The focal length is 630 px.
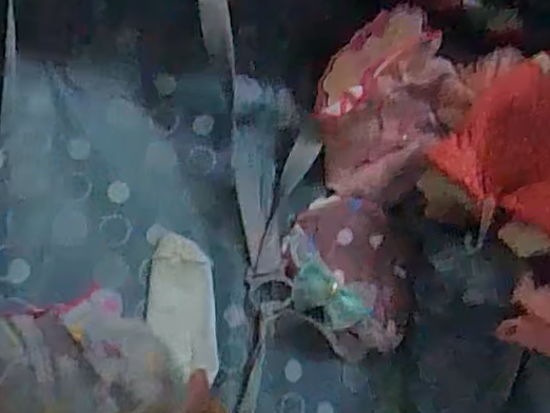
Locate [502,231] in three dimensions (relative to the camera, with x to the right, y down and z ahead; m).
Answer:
(0.170, 0.019, 0.475)

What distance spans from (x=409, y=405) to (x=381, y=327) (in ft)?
0.239

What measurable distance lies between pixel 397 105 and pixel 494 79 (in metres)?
0.082

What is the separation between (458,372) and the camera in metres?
0.537

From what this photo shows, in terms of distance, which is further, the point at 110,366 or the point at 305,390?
the point at 305,390

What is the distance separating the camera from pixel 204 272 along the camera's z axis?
0.490 metres

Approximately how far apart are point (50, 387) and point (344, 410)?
0.256 metres

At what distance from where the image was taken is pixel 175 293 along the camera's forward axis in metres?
0.482

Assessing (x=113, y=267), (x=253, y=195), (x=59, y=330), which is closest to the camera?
(x=59, y=330)

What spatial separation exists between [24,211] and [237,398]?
0.675 feet

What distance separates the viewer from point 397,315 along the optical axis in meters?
0.536

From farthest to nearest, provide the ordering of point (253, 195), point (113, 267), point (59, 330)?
point (253, 195)
point (113, 267)
point (59, 330)

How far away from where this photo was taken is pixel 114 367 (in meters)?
0.411

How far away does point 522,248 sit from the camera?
470mm

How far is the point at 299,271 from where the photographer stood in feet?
1.673

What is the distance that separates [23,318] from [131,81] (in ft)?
0.640

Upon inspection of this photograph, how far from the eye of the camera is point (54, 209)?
0.462 metres

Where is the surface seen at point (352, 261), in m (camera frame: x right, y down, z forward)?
(0.065, 0.046, 0.531)

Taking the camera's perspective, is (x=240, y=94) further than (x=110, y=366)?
Yes

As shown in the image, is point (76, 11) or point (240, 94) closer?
point (76, 11)

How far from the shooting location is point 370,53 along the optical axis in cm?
50.3

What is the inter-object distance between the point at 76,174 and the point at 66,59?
0.276ft

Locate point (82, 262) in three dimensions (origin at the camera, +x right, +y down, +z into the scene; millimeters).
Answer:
(-141, 41, 465)
